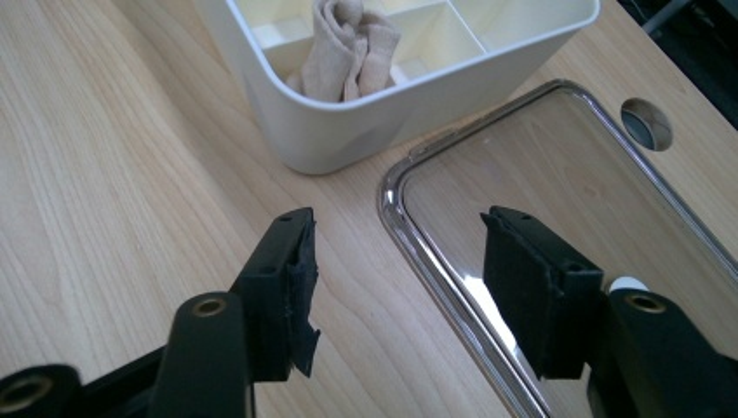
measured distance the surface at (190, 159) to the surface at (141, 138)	2.8 cm
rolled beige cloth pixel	(348, 47)
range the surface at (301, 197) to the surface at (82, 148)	11.5 cm
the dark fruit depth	not in this picture
